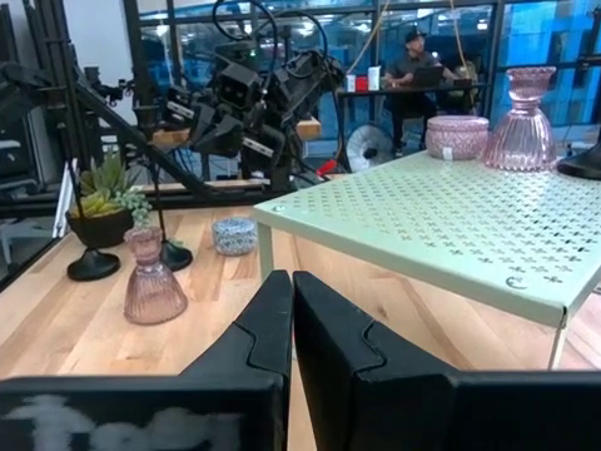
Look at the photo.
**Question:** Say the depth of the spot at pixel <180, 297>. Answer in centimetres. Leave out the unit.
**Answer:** 44

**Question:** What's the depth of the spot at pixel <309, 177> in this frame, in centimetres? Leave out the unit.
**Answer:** 78

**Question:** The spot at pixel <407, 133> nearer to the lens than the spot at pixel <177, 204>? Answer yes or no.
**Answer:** No

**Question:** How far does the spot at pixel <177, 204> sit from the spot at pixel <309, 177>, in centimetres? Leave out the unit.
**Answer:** 25

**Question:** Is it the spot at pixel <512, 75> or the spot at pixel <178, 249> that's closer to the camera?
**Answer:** spot at pixel <512, 75>

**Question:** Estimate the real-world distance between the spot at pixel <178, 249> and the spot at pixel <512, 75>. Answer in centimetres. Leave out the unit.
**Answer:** 43

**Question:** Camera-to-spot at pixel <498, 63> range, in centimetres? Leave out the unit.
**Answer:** 385

